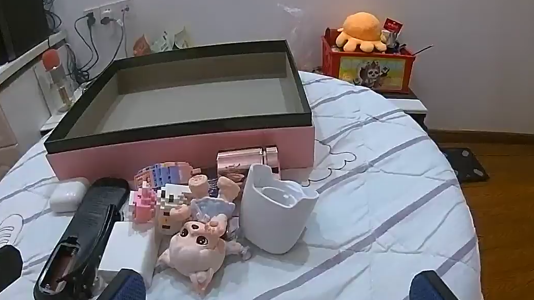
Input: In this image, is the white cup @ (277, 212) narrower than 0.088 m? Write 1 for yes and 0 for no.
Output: 1
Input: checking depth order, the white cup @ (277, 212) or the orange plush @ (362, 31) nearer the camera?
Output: The white cup is nearer.
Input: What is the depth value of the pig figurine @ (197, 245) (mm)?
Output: I'd say 209 mm.
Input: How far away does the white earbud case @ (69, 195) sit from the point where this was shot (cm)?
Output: Maybe 26.7 cm.
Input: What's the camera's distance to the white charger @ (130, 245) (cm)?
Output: Maybe 22.1 cm.
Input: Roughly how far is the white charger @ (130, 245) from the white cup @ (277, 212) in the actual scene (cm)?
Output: Around 11.5 cm, point to point.
